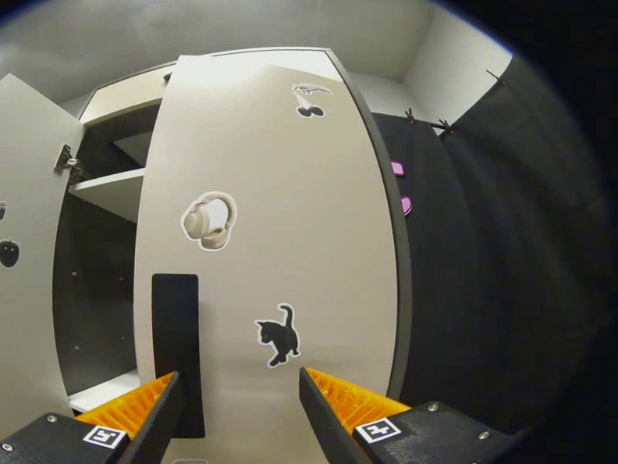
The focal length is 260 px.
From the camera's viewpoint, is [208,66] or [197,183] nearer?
[197,183]

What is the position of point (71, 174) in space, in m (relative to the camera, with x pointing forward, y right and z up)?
(0.276, -0.399, 0.135)

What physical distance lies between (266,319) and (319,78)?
0.386 meters

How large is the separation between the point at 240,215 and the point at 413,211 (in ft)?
2.374

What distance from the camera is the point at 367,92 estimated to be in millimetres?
1475

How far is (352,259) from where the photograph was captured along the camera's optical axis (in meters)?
0.246

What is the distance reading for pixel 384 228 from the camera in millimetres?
263

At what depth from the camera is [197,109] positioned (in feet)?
0.848

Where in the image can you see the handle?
[177, 350]

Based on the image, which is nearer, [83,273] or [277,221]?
[277,221]

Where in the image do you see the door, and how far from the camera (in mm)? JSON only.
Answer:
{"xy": [273, 280], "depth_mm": 224}

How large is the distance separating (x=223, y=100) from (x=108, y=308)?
20.02 inches

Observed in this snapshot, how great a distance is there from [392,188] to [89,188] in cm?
46.1

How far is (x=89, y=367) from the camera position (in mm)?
269

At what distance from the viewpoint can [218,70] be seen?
0.954 ft

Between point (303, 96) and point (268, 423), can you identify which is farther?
point (303, 96)

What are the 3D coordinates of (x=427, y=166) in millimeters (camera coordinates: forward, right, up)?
(869, 483, 289)

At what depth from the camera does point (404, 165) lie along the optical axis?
868mm

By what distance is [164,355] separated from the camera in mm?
137
